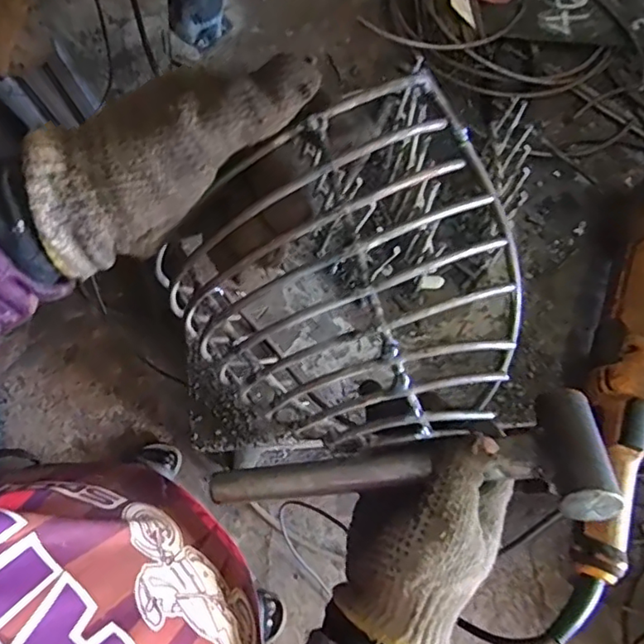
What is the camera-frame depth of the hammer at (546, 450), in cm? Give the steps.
Edge pixels: (208, 480), (623, 503)
Physical size across the line of sight: about 25.9 cm
Size in the image = sqrt((623 - 208)^2 + (503 - 480)^2) = 416 px
Focal length: about 560 px
Depth = focal length * physical size / size in the image = 560 * 25.9 / 416 = 34.9 cm
